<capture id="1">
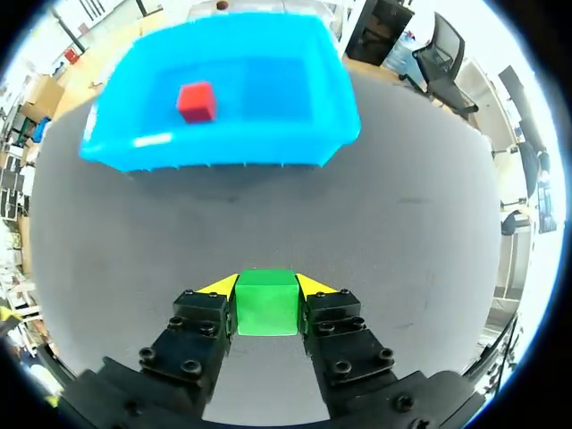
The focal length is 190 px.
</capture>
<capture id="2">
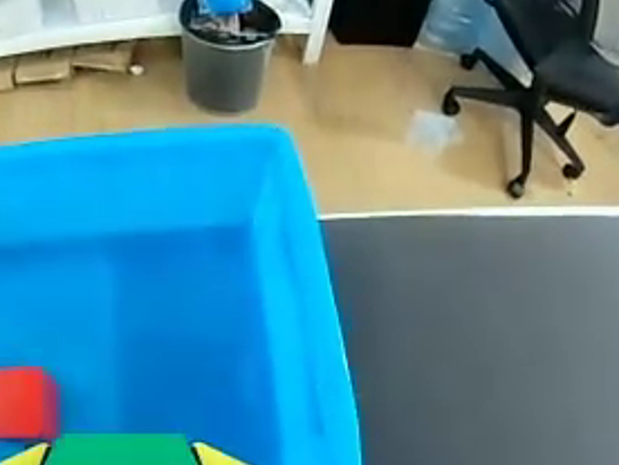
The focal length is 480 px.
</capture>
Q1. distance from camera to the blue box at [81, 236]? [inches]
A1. about 8.5 inches

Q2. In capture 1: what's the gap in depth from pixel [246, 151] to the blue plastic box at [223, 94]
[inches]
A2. about 1.4 inches

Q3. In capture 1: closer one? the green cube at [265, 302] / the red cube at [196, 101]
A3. the green cube

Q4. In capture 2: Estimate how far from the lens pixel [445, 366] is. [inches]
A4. about 9.5 inches

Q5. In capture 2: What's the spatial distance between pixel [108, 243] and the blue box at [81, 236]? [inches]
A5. about 0.6 inches

